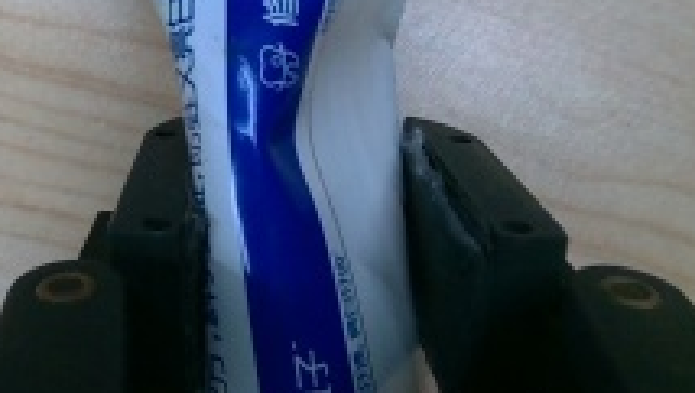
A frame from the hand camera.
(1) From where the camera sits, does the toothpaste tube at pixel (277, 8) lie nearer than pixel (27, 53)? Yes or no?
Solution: Yes
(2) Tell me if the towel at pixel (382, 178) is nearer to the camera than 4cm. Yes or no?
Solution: Not in the image
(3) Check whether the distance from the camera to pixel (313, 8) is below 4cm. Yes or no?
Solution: No
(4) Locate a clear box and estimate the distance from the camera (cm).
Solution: Not in view
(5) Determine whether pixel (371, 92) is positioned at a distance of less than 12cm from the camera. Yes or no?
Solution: Yes
